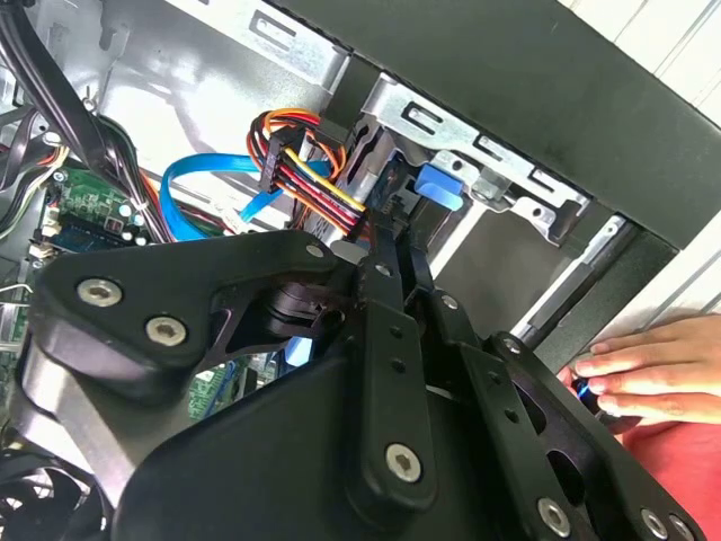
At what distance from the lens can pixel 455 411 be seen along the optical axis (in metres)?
0.089

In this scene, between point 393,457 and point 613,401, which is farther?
point 613,401

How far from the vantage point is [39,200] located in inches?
11.56

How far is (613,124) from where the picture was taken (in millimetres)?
130

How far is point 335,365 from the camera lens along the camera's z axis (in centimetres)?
8.5

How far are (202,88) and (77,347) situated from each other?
252 mm

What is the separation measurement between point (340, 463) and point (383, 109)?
98mm

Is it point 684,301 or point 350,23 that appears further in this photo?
point 684,301

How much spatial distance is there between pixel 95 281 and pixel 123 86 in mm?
255

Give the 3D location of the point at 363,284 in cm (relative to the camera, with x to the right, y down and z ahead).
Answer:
(0.1, 0.4, 11.1)

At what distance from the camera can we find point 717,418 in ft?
1.152

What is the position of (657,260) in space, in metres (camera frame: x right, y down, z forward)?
(0.105, -0.003, 0.156)

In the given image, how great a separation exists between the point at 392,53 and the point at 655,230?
10.6 centimetres

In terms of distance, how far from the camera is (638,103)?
0.417ft

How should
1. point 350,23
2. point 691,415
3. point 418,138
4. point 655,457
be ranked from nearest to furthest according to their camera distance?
point 350,23 < point 418,138 < point 691,415 < point 655,457

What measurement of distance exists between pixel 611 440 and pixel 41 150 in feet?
0.966

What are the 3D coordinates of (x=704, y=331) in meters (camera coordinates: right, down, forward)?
(0.300, 0.055, 0.383)

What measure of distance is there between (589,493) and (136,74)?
30.5cm

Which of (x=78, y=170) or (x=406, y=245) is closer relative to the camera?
(x=406, y=245)

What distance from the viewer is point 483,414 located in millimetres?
81

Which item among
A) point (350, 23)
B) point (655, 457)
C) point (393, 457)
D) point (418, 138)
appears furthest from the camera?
point (655, 457)

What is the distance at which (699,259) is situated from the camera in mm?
373

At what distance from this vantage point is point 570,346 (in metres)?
0.173
